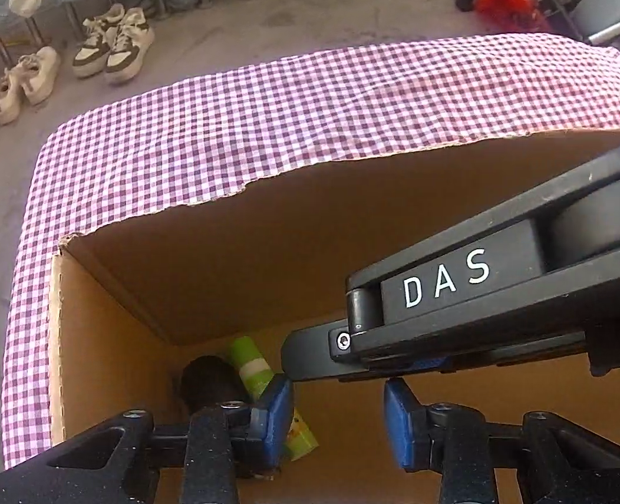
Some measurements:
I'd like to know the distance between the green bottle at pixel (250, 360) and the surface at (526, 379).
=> 0.138 meters
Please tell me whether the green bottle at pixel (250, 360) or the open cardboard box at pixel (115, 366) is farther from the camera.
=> The green bottle
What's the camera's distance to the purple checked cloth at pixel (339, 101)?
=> 0.303 meters
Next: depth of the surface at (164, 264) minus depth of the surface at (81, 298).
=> 0.025 meters
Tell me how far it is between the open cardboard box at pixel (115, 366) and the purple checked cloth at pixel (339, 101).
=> 0.232 meters
